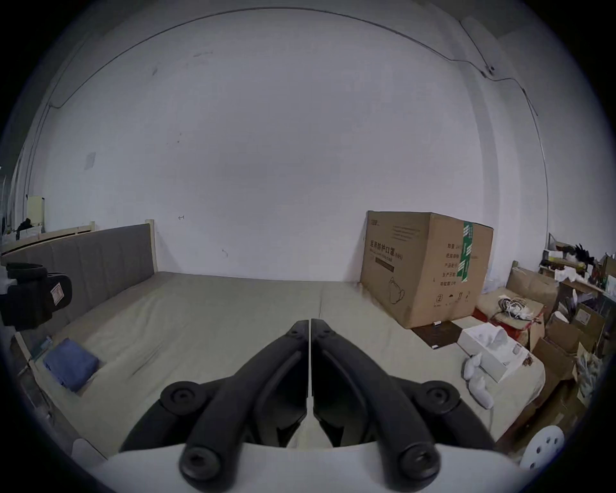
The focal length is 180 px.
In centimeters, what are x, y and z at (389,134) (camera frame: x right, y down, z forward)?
(57.7, -79.0, 104.2)

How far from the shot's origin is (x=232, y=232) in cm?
109.2

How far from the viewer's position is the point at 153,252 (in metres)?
1.006

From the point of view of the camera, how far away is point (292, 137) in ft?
3.337

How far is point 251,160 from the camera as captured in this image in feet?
3.356

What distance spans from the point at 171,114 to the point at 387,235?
1704 millimetres

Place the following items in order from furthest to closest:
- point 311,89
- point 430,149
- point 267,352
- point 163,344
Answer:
point 430,149, point 311,89, point 163,344, point 267,352

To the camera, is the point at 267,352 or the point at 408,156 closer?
the point at 267,352

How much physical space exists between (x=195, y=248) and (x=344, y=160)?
1143 millimetres

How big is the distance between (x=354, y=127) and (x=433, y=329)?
4.108 ft

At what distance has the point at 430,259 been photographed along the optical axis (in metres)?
0.610

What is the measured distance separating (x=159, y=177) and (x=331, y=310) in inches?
55.46

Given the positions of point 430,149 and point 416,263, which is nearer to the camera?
point 416,263

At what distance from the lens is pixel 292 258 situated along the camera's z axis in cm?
116.5

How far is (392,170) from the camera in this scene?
1.097 m

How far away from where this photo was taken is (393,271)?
83.0 cm

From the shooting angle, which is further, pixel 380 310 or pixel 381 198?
pixel 381 198

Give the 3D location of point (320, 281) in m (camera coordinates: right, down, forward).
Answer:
(0.081, 0.233, 1.194)

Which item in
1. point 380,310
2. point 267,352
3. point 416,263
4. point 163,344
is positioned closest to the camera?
point 267,352

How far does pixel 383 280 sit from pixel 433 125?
1296 millimetres

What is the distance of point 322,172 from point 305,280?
0.709 m

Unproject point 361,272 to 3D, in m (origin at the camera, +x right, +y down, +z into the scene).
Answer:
(0.372, 0.176, 1.235)

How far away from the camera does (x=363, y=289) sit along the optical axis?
1092 mm
